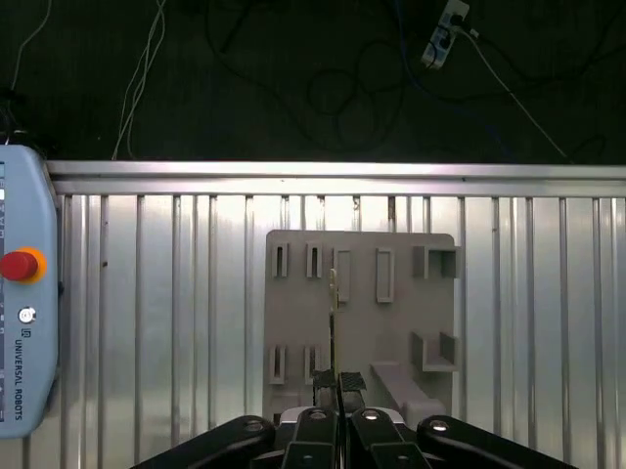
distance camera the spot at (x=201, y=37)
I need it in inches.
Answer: about 50.4 inches
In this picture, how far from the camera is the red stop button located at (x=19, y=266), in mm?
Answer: about 369 millimetres
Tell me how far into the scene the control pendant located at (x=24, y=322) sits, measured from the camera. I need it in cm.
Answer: about 38.4 centimetres
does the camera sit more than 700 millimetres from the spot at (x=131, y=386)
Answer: no
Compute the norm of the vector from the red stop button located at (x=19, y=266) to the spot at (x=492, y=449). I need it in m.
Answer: about 0.427 metres
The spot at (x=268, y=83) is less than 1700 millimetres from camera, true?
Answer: yes
